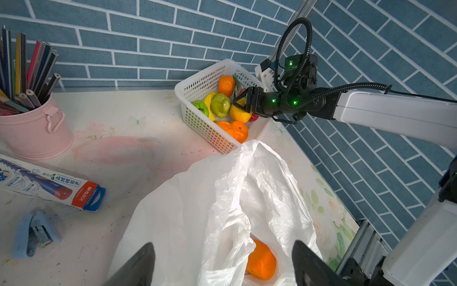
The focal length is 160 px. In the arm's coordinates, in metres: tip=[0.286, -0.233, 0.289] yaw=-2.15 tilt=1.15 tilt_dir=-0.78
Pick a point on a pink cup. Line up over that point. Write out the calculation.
Pink cup: pixel (35, 132)
Where the gripper would land: (162, 270)
Error right in the image ≈ -0.253 m
Error up in the image ≈ 0.174 m
Image right, in the arm's axes = (cos(yaw), sin(yaw)) = (cos(-2.15), sin(-2.15)) = (-0.547, -0.837)
Image up, in the arm's axes = (-sin(yaw), cos(yaw)) = (0.837, -0.547)
Move = error right × image right + error up × image up = -0.253 × (-0.547, -0.837) + 0.174 × (0.837, -0.547) = (0.284, 0.117) m
Goal = tip + move = (0.286, -0.233) + (0.284, 0.117) = (0.570, -0.116) m
Distance to move = √(0.284² + 0.117²) = 0.307 m
Lined up to begin with (within 0.02 m)? 0.307 ≥ 0.02, so no
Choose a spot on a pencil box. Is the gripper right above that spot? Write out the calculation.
Pencil box: pixel (75, 197)
Where the gripper would land: (162, 270)
Error right in the image ≈ -0.179 m
Error up in the image ≈ 0.102 m
Image right, in the arm's axes = (cos(yaw), sin(yaw)) = (cos(-2.15), sin(-2.15)) = (-0.547, -0.837)
Image up, in the arm's axes = (-sin(yaw), cos(yaw)) = (0.837, -0.547)
Move = error right × image right + error up × image up = -0.179 × (-0.547, -0.837) + 0.102 × (0.837, -0.547) = (0.183, 0.094) m
Goal = tip + move = (0.286, -0.233) + (0.183, 0.094) = (0.469, -0.139) m
Distance to move = √(0.183² + 0.094²) = 0.206 m
Lined up (within 0.02 m)? 0.206 ≥ 0.02, so no
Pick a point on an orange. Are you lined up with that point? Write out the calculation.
Orange: pixel (260, 267)
Where the gripper would land: (162, 270)
Error right in the image ≈ 0.181 m
Error up in the image ≈ 0.004 m
Image right, in the arm's axes = (cos(yaw), sin(yaw)) = (cos(-2.15), sin(-2.15)) = (-0.547, -0.837)
Image up, in the arm's axes = (-sin(yaw), cos(yaw)) = (0.837, -0.547)
Move = error right × image right + error up × image up = 0.181 × (-0.547, -0.837) + 0.004 × (0.837, -0.547) = (-0.096, -0.154) m
Goal = tip + move = (0.286, -0.233) + (-0.096, -0.154) = (0.190, -0.387) m
Distance to move = √((-0.096)² + (-0.154)²) = 0.181 m
Lined up (within 0.02 m)? 0.181 ≥ 0.02, so no
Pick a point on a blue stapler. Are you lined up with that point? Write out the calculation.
Blue stapler: pixel (35, 231)
Where the gripper would land: (162, 270)
Error right in the image ≈ -0.205 m
Error up in the image ≈ 0.044 m
Image right, in the arm's axes = (cos(yaw), sin(yaw)) = (cos(-2.15), sin(-2.15)) = (-0.547, -0.837)
Image up, in the arm's axes = (-sin(yaw), cos(yaw)) = (0.837, -0.547)
Move = error right × image right + error up × image up = -0.205 × (-0.547, -0.837) + 0.044 × (0.837, -0.547) = (0.149, 0.148) m
Goal = tip + move = (0.286, -0.233) + (0.149, 0.148) = (0.435, -0.085) m
Distance to move = √(0.149² + 0.148²) = 0.210 m
Lined up (within 0.02 m)? 0.210 ≥ 0.02, so no
